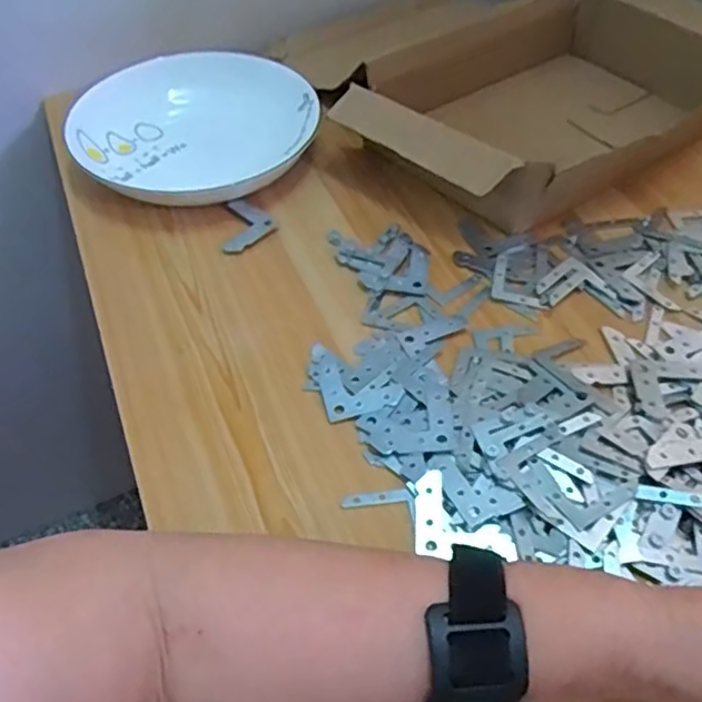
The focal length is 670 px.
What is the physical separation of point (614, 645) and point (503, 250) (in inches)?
11.98

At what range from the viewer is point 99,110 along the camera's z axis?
0.593m

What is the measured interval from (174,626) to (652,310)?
1.180 feet

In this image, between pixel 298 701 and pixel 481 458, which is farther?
pixel 481 458

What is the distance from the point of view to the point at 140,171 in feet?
1.860

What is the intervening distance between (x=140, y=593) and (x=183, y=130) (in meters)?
0.466

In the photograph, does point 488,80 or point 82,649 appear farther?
point 488,80

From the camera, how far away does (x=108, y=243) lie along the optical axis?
0.527 metres

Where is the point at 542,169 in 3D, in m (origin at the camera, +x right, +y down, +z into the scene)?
(0.130, -0.124, 0.469)

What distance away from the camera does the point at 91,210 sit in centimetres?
56.3

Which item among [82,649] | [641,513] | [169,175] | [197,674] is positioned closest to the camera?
[82,649]

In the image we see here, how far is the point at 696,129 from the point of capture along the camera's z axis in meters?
0.591

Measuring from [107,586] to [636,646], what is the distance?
191 mm

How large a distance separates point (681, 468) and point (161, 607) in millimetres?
269

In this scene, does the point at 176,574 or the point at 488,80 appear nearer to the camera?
the point at 176,574

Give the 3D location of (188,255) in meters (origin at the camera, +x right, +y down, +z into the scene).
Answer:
(-0.122, -0.072, 0.501)

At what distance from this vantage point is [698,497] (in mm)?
349

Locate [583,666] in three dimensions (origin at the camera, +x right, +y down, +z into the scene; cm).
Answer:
(8.5, 11.6, 24.6)

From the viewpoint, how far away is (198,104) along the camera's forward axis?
1.981ft

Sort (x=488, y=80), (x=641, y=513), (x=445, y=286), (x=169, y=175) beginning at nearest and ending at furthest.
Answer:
(x=641, y=513), (x=445, y=286), (x=169, y=175), (x=488, y=80)

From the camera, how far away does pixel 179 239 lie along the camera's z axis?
1.690ft

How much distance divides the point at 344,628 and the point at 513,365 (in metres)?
0.217

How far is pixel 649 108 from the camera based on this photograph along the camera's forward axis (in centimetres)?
63.9
